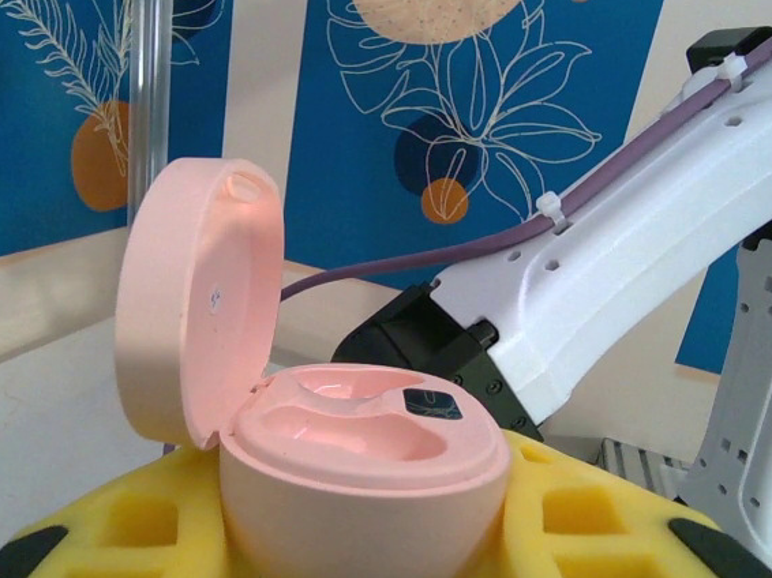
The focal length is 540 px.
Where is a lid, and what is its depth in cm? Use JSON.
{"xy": [176, 386], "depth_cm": 5.9}
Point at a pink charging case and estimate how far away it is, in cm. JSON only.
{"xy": [364, 472], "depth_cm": 5.7}
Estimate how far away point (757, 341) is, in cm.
29.5
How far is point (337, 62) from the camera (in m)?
0.703
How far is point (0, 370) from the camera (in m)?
0.640
